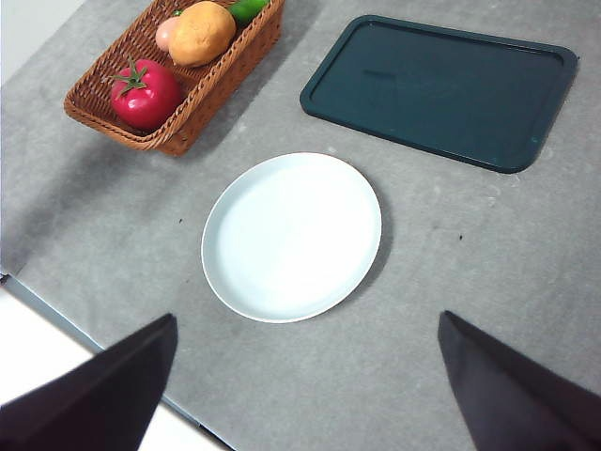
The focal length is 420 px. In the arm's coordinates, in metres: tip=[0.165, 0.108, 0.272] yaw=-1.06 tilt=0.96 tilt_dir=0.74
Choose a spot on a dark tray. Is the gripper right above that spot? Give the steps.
Dark tray: pixel (470, 98)
Going straight down, the gripper lands at: (405, 427)
Gap right in the image ~ 0.103 m
Gap up in the image ~ 0.313 m
Image right, in the arm's axes = (cos(yaw), sin(yaw)) = (cos(-1.06), sin(-1.06)) = (0.489, -0.872)
Image up, in the arm's axes = (-sin(yaw), cos(yaw)) = (0.872, 0.489)
Move = gap right * image right + gap up * image up = 0.103 * (0.489, -0.872) + 0.313 * (0.872, 0.489) = (0.323, 0.063) m
Target = tip + move = (0.165, 0.108) + (0.323, 0.063) = (0.488, 0.171) m
Length of the move = sqrt(0.323**2 + 0.063**2) = 0.329 m
Lined up (within 0.02 m)? 0.329 >= 0.02, so no
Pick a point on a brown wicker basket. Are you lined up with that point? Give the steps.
Brown wicker basket: pixel (208, 85)
Going straight down, the gripper lands at: (405, 427)
Gap right in the image ~ -0.176 m
Gap up in the image ~ 0.349 m
Image right, in the arm's axes = (cos(yaw), sin(yaw)) = (cos(-1.06), sin(-1.06)) = (0.489, -0.872)
Image up, in the arm's axes = (-sin(yaw), cos(yaw)) = (0.872, 0.489)
Move = gap right * image right + gap up * image up = -0.176 * (0.489, -0.872) + 0.349 * (0.872, 0.489) = (0.218, 0.324) m
Target = tip + move = (0.165, 0.108) + (0.218, 0.324) = (0.383, 0.432) m
Length of the move = sqrt(0.218**2 + 0.324**2) = 0.391 m
Lined up (within 0.02 m)? 0.391 >= 0.02, so no
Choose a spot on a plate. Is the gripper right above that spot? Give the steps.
Plate: pixel (291, 235)
Going straight down, the gripper lands at: (405, 427)
Gap right in the image ~ -0.093 m
Gap up in the image ~ 0.177 m
Image right, in the arm's axes = (cos(yaw), sin(yaw)) = (cos(-1.06), sin(-1.06)) = (0.489, -0.872)
Image up, in the arm's axes = (-sin(yaw), cos(yaw)) = (0.872, 0.489)
Move = gap right * image right + gap up * image up = -0.093 * (0.489, -0.872) + 0.177 * (0.872, 0.489) = (0.109, 0.168) m
Target = tip + move = (0.165, 0.108) + (0.109, 0.168) = (0.274, 0.276) m
Length of the move = sqrt(0.109**2 + 0.168**2) = 0.200 m
Lined up (within 0.02 m)? 0.200 >= 0.02, so no
